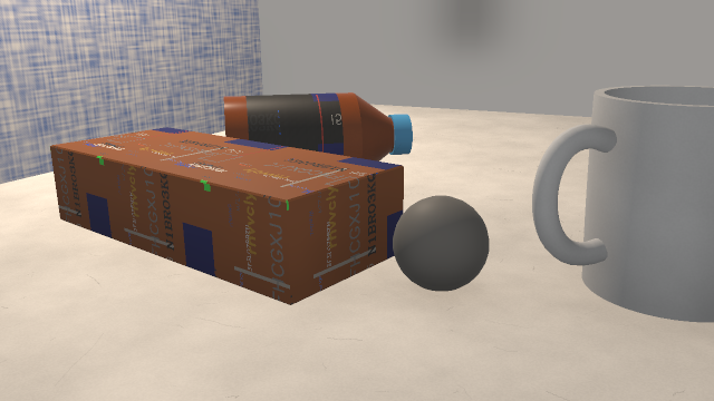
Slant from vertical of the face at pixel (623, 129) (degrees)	0
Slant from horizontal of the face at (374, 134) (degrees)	80
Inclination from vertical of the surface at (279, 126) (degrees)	27
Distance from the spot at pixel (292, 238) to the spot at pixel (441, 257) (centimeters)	6.1
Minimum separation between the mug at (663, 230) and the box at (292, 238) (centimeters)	7.4
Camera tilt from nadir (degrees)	74
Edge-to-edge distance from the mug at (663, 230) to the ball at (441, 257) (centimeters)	2.1
